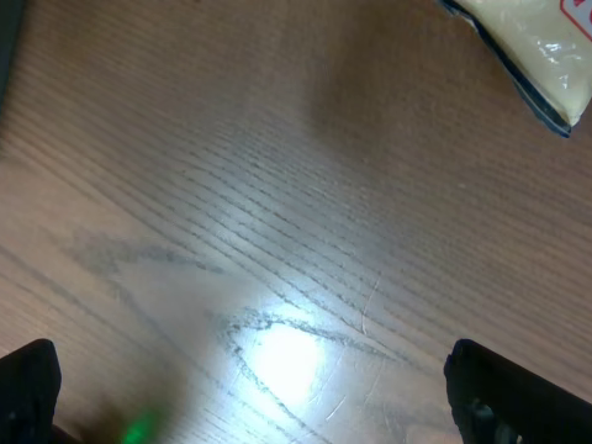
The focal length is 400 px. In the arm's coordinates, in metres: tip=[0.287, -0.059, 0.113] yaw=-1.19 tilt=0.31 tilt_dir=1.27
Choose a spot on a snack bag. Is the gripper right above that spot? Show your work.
Snack bag: pixel (564, 42)
Where the gripper would land: (302, 228)
Error right in the image ~ 0.087 m
Error up in the image ~ 0.082 m
Image right, in the arm's axes = (cos(yaw), sin(yaw)) = (cos(-1.19), sin(-1.19)) = (0.372, -0.928)
Image up, in the arm's axes = (-sin(yaw), cos(yaw)) = (0.928, 0.372)
Move = error right * image right + error up * image up = 0.087 * (0.372, -0.928) + 0.082 * (0.928, 0.372) = (0.108, -0.050) m
Goal = tip + move = (0.287, -0.059) + (0.108, -0.050) = (0.395, -0.109) m
Length of the move = sqrt(0.108**2 + (-0.050)**2) = 0.119 m
Lined up (within 0.02 m)? 0.119 >= 0.02, so no
